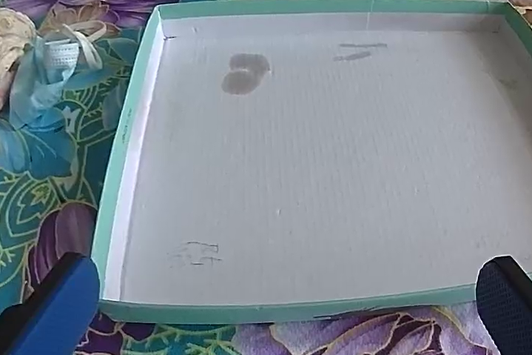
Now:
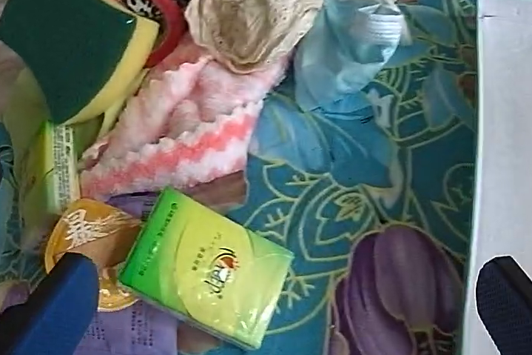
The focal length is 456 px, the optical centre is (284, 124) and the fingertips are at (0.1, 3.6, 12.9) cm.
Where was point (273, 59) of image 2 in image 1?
out of view
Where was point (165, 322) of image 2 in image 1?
out of view
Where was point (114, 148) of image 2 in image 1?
out of view
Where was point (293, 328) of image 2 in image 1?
[0, 287]
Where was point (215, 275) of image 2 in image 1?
out of view
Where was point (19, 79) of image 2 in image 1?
out of view
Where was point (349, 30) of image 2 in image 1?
[44, 62]
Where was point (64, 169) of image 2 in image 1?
out of view
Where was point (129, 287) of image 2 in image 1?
out of view
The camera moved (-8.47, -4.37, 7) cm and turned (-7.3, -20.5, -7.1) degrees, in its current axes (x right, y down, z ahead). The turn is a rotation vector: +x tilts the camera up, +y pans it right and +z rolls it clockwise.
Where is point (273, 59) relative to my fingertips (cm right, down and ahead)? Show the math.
In image 1: out of view, so can't triangulate
Depth: about 24.0 cm
Right of the camera = (x - centre x) * depth / focal length = (273 - 284) * 24.0 / 456 = -0.6 cm
Down from the camera = (y - centre y) * depth / focal length = (59 - 124) * 24.0 / 456 = -3.4 cm
From the fingertips = (right, down, depth) - fingertips = (-0.6, -3.4, 24.0) - (0.1, 3.6, 12.9) = (-0.7, -7.0, 11.1) cm
Is that point where the fingertips would close? no
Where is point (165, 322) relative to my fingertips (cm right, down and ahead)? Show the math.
In image 1: out of view, so can't triangulate
Depth: about 18.2 cm
Right of the camera: about -5.2 cm
Down from the camera: about 8.7 cm
From the fingertips = (right, down, depth) - fingertips = (-5.2, 8.7, 18.2) - (0.1, 3.6, 12.9) = (-5.3, 5.1, 5.3) cm
Is that point where the fingertips would close? no
